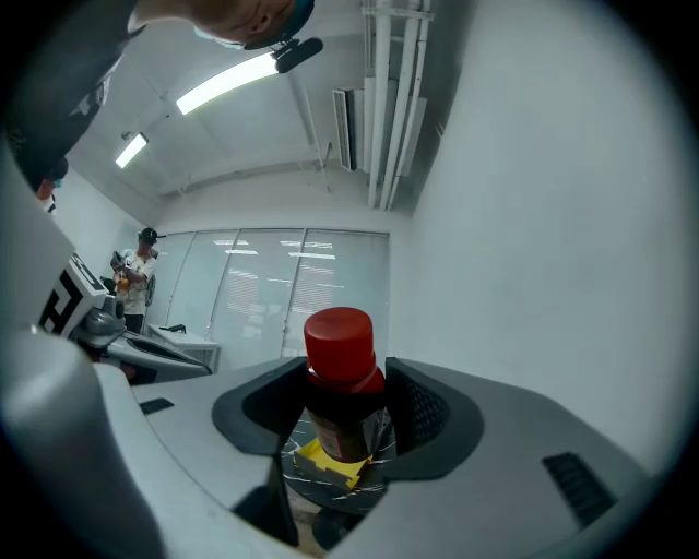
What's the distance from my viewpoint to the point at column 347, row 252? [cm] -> about 196.2 cm
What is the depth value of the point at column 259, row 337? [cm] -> about 167.8 cm
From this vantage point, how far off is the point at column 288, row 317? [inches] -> about 68.6 in
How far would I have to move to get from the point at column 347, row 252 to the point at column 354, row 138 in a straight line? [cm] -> about 126.5 cm
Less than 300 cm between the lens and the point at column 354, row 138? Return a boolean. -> true
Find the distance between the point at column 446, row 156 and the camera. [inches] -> about 40.0 in
